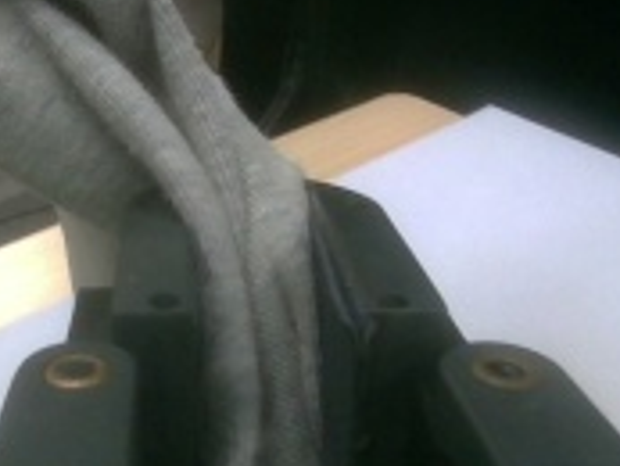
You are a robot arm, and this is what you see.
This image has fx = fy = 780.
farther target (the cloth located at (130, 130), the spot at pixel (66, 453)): cloth located at (130, 130)
